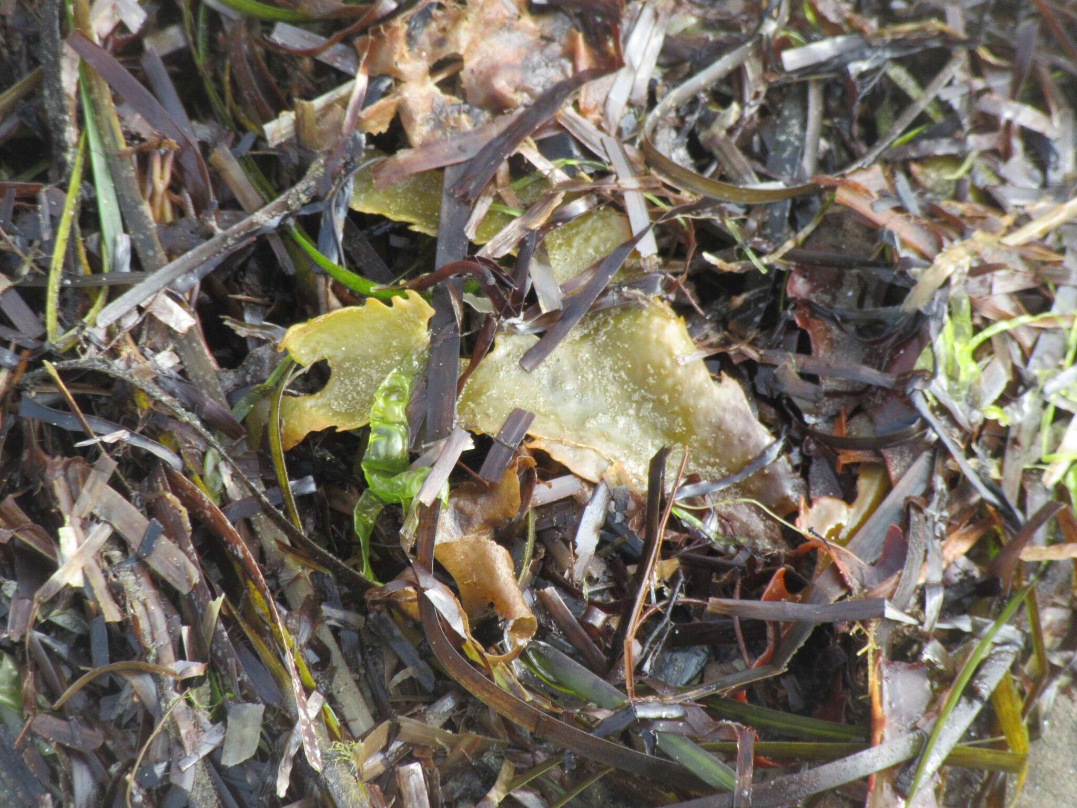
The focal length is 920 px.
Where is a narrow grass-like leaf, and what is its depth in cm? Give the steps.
Location: (852, 748)
Edges: (700, 745), (1023, 760)
Apparent span = √((1023 − 700)² + (760 − 745)²) = 323 px
Actual span ≈ 7.2 cm
Distance = focal length × actual span / apparent span = 920 × 7.2 / 323 = 20.5 cm
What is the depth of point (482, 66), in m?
0.227
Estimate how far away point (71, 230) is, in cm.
21.1
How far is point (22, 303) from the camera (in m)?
0.208
